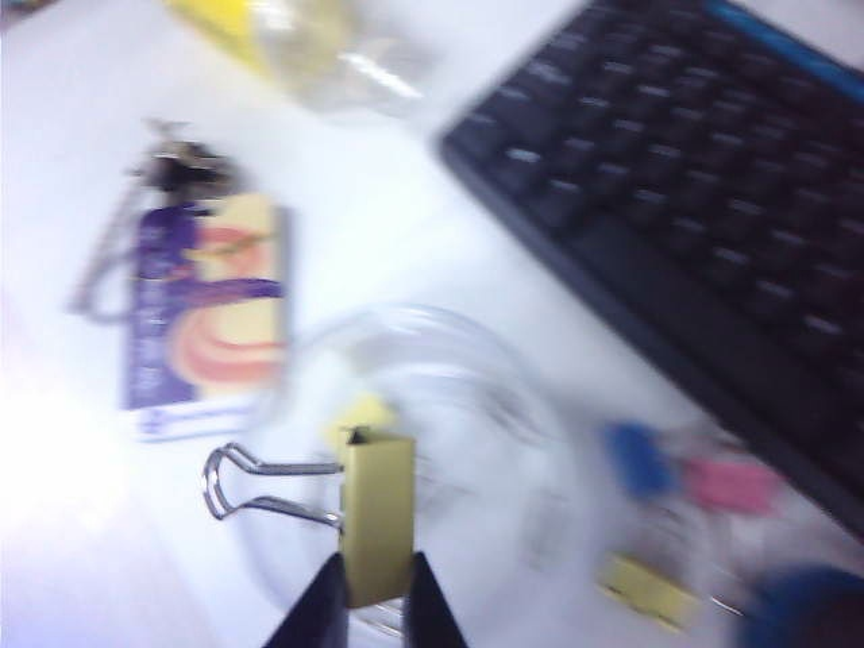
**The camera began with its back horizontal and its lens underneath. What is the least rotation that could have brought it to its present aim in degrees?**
25 deg.

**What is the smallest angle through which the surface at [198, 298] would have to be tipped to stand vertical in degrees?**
87 deg.

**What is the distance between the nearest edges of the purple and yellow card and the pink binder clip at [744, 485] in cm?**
16.2 cm.

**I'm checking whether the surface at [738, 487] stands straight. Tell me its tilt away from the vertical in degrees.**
73 deg.

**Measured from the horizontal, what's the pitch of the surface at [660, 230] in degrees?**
6 deg.

